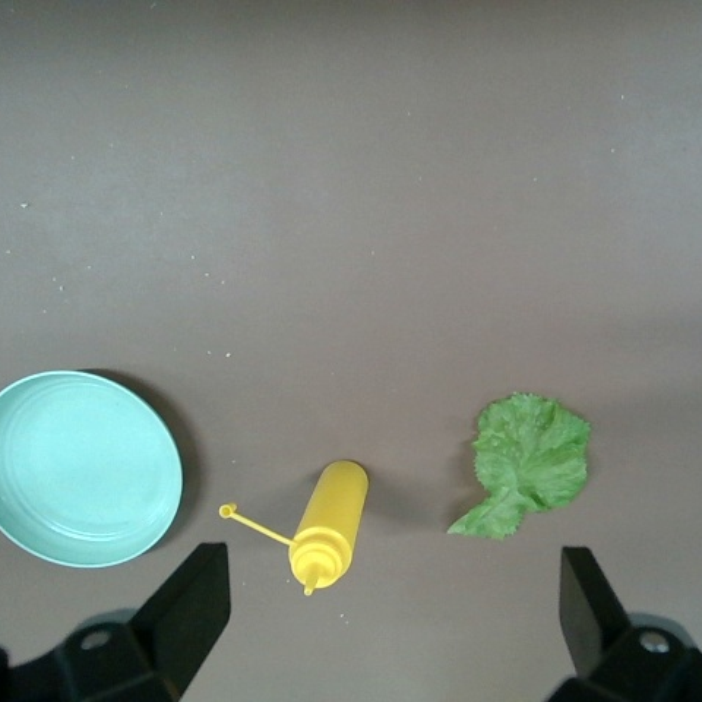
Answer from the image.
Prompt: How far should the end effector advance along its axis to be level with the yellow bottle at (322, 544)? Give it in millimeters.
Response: Around 238 mm.

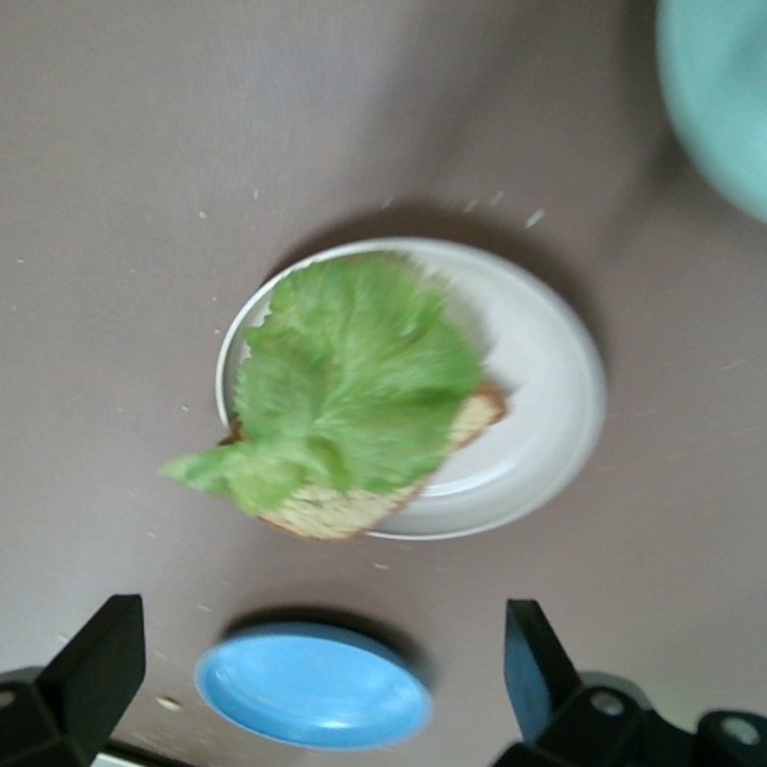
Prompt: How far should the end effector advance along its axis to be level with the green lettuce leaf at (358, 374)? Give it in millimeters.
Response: Around 118 mm.

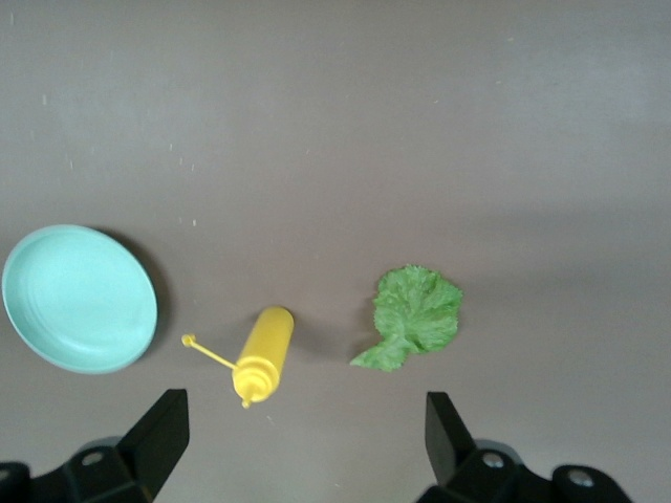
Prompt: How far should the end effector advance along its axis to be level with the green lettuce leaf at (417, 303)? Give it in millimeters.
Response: Around 353 mm.

